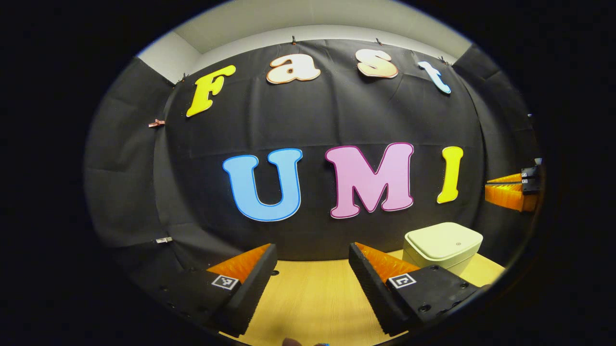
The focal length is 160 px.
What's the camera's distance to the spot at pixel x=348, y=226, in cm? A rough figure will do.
58cm

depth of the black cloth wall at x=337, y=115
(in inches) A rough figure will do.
21in

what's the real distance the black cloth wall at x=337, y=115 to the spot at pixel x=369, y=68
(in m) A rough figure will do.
0.35m

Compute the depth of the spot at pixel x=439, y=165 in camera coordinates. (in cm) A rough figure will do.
48cm

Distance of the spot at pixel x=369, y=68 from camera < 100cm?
yep

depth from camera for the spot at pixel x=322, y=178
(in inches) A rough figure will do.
22in

